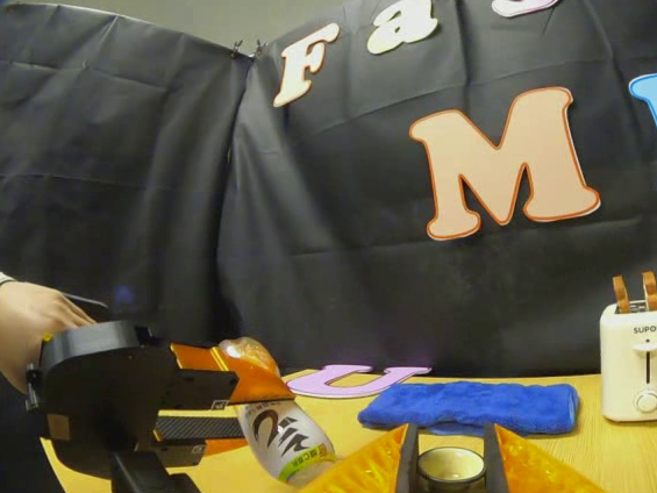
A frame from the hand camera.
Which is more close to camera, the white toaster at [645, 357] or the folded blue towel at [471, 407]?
white toaster
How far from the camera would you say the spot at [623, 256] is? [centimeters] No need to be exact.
51
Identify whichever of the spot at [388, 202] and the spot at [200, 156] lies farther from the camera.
spot at [200, 156]
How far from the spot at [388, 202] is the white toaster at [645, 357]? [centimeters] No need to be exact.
67
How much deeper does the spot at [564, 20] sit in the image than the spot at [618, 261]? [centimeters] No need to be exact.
12
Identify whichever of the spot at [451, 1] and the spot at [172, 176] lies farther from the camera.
spot at [172, 176]
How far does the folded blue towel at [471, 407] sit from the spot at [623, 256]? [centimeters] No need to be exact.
42
